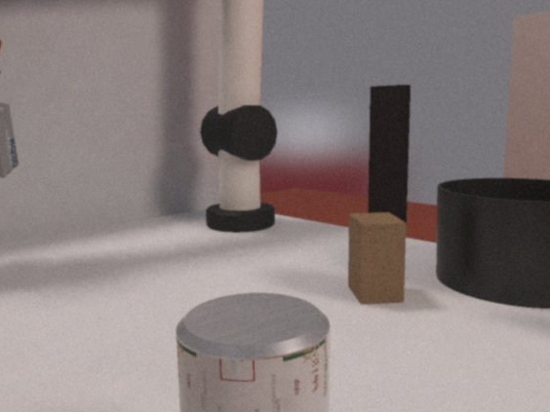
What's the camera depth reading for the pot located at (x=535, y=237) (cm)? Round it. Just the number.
54
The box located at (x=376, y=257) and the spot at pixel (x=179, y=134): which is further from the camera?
spot at pixel (x=179, y=134)
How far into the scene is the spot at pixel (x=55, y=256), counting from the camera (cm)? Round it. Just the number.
79
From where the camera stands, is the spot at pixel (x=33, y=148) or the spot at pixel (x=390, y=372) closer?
spot at pixel (x=390, y=372)
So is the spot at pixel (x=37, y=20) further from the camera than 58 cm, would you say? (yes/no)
Yes.
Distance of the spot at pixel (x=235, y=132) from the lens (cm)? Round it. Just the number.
89
